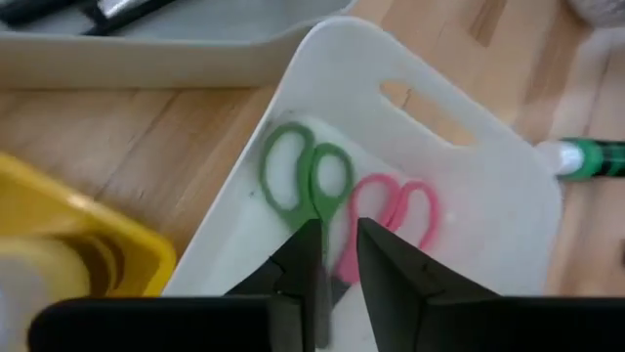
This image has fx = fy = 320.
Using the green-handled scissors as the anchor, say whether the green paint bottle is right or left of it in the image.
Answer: right
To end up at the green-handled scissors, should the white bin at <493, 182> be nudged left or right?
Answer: left
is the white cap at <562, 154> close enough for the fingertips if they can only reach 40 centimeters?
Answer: Yes.
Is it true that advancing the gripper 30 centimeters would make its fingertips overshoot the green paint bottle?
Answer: Yes.
